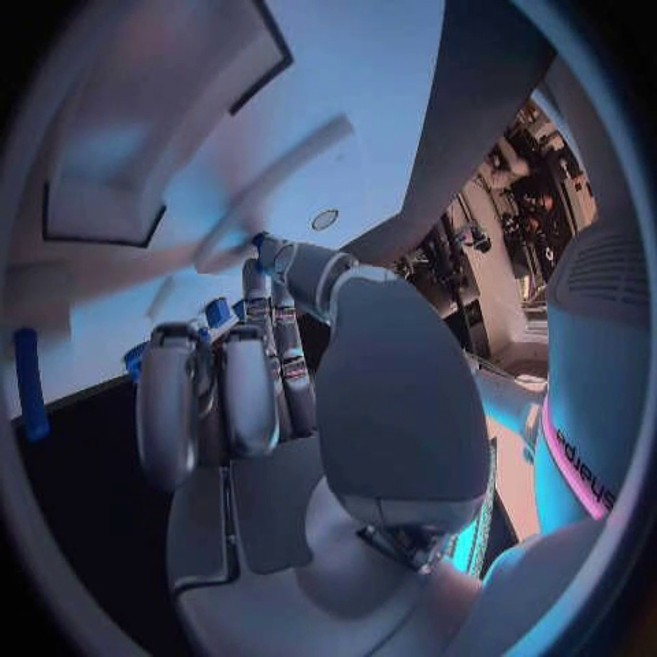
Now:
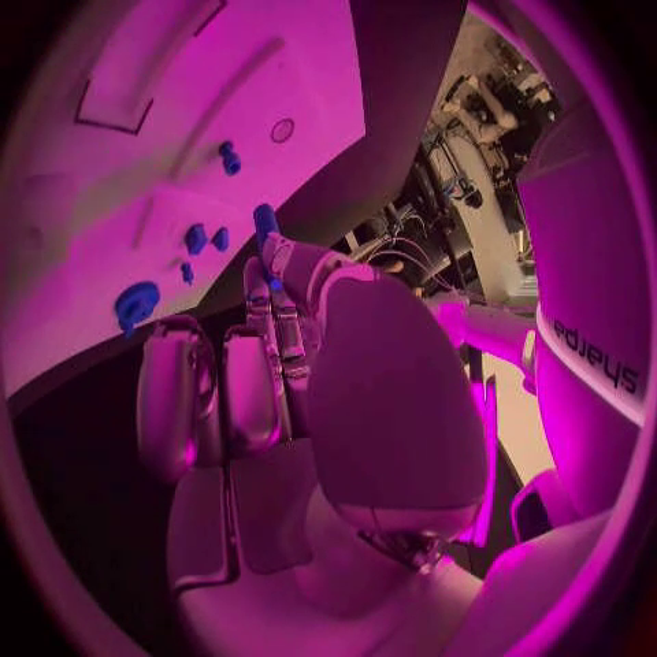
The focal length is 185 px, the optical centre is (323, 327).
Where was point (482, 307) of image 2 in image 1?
[490, 373]
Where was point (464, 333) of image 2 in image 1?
hidden
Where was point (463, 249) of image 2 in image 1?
[470, 297]
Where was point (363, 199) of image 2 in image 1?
[382, 256]
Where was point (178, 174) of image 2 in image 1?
[202, 263]
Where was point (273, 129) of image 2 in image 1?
[314, 219]
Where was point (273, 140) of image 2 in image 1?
[312, 228]
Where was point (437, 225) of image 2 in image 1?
[450, 282]
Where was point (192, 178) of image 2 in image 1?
[218, 265]
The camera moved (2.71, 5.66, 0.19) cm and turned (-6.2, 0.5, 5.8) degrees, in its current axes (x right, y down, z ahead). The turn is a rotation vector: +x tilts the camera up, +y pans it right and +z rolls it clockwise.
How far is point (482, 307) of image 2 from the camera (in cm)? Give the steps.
Same point in image 1: (490, 373)
Lens distortion: too large to triangulate
Depth ≈ 37.3 cm
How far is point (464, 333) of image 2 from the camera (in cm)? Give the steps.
Same point in image 1: hidden, so can't triangulate
Depth ≈ 40.0 cm
